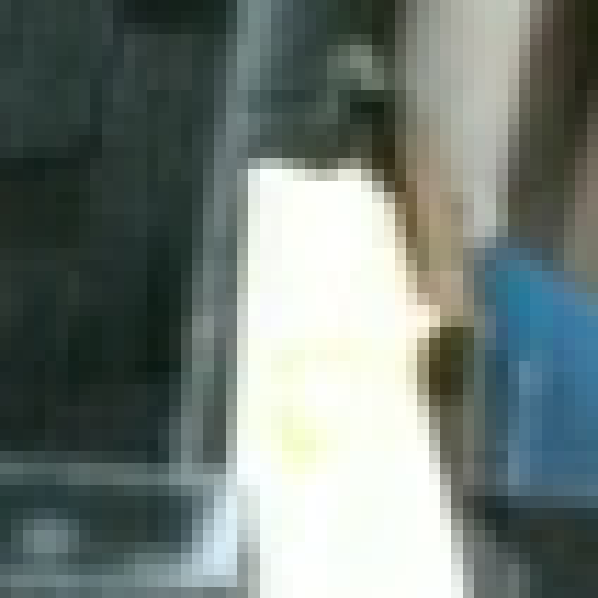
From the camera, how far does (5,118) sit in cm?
40.6

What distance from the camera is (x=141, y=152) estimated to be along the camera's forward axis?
1.408 feet

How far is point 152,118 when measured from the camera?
42.4 cm

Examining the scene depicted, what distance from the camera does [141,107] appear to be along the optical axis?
0.421m

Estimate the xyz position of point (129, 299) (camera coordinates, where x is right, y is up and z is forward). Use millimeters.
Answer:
(-45, 0, 457)

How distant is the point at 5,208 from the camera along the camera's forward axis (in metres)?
0.422

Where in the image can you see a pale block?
(344, 569)

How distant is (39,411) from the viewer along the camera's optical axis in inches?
18.39

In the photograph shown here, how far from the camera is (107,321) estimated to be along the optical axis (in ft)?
1.501

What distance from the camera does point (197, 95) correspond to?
16.72 inches
